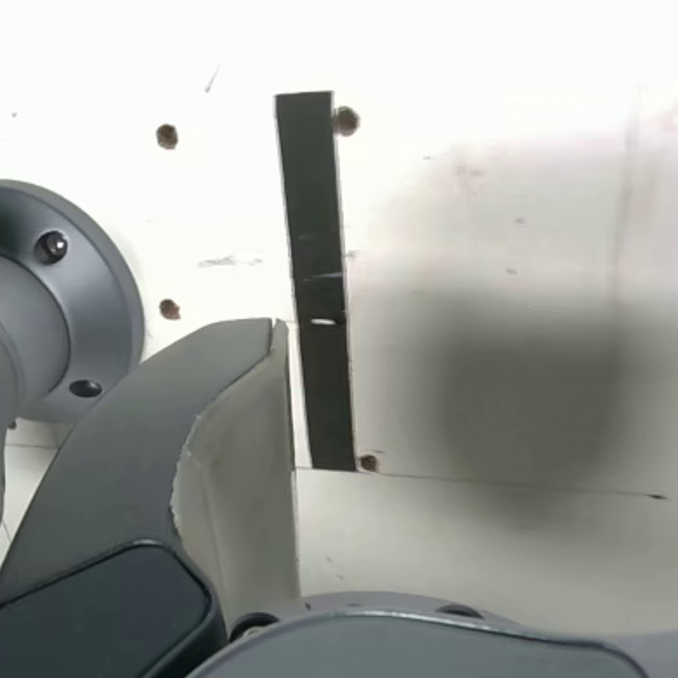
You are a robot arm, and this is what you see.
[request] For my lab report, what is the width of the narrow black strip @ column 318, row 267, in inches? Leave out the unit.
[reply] 0.8
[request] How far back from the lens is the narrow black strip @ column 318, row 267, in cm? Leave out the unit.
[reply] 24.9
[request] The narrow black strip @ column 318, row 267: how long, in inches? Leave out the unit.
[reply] 5.9
